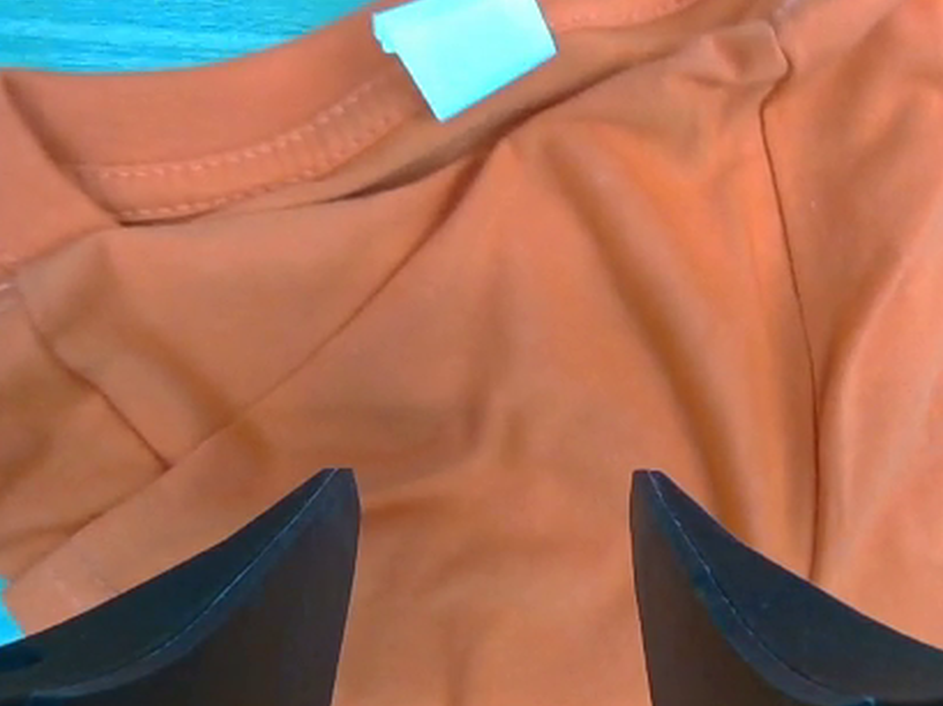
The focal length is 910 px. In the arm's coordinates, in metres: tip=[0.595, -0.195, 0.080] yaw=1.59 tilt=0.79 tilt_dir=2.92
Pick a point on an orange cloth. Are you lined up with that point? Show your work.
Orange cloth: at (151, 298)
Spot straight below the gripper: (449, 440)
Error right in the picture ≈ -0.059 m
Error up in the picture ≈ 0.031 m
Picture right, in the arm's axes = (cos(yaw), sin(yaw)) = (cos(1.59), sin(1.59)) = (-0.019, 1.000)
Picture up, in the arm's axes = (-sin(yaw), cos(yaw)) = (-1.000, -0.019)
Move = error right · picture right + error up · picture up = -0.059 · (-0.019, 1.000) + 0.031 · (-1.000, -0.019) = (-0.030, -0.060) m
New position = tip + move = (0.595, -0.195) + (-0.030, -0.060) = (0.565, -0.255) m
Distance to move = √((-0.030)² + (-0.060)²) = 0.067 m
Lined up (within 0.02 m)? 0.067 ≥ 0.02, so no
